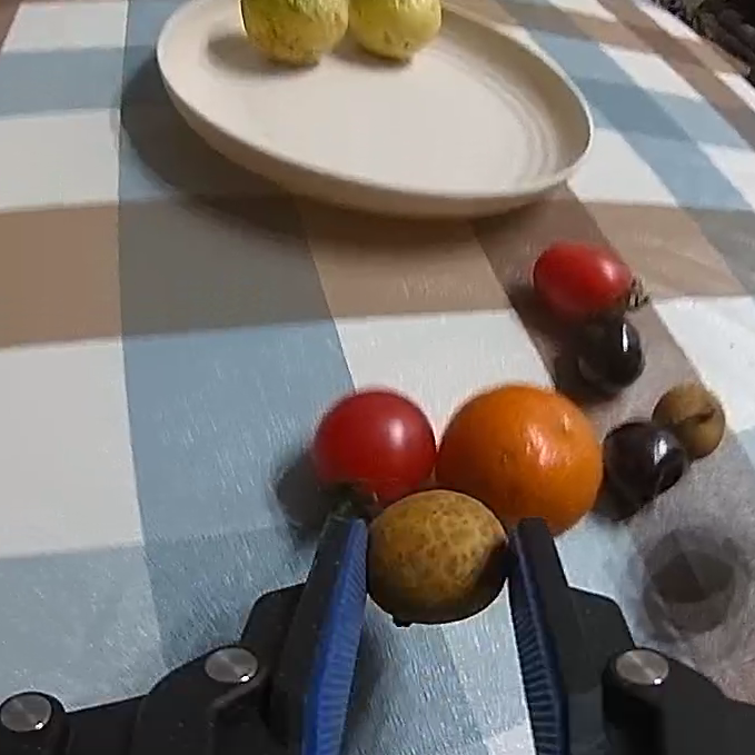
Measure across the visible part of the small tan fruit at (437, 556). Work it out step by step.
Real size ≈ 2.6 cm
Edges: (437, 489), (437, 624)
Size in pixels = 624 - 489 = 135 px
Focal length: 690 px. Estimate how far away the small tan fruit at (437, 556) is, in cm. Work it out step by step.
Depth = focal length × real size / size in pixels = 690 × 2.6 / 135 = 13.3 cm
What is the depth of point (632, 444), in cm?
19.1
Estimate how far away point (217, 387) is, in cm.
18.5
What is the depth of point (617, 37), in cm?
49.4
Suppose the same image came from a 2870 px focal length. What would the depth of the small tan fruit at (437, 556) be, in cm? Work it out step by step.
Depth = focal length × real size / size in pixels = 2870 × 2.6 / 135 = 55.3 cm
